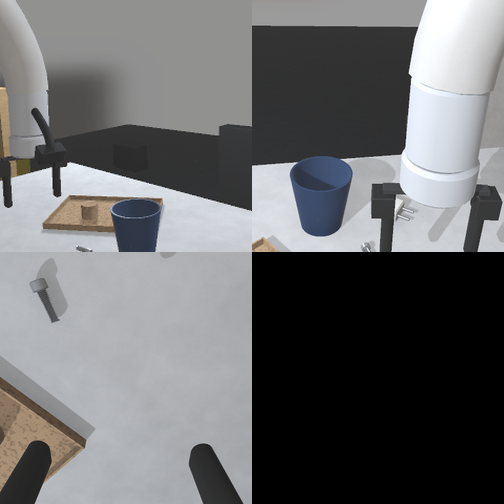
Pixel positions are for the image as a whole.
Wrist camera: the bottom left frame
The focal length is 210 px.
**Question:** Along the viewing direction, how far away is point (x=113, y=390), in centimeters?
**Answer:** 20.4 centimeters.

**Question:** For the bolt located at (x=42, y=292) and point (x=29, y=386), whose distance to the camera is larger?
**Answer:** Point (x=29, y=386).

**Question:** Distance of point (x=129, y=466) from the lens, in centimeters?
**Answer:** 24.5 centimeters.

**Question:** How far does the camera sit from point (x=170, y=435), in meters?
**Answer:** 0.229 meters.

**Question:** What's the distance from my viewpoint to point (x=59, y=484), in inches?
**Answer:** 10.0 inches.

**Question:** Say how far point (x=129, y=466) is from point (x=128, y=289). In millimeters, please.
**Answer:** 190 millimeters.

